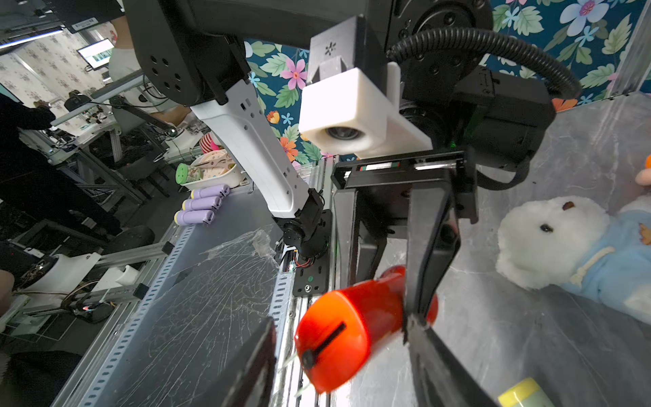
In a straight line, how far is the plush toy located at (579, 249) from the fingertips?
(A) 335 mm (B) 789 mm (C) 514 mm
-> (A)
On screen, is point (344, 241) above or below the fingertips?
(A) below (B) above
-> (B)
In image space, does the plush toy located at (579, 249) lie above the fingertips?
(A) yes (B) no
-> (A)
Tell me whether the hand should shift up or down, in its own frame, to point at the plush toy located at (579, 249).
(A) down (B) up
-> (A)
